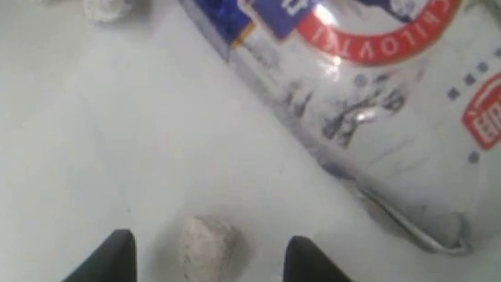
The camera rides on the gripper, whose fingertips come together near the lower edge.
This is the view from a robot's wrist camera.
Q: the small blue-white carton at (375, 77) less than 0.032 m from the end effector fingertips
Reply YES or NO.
A: NO
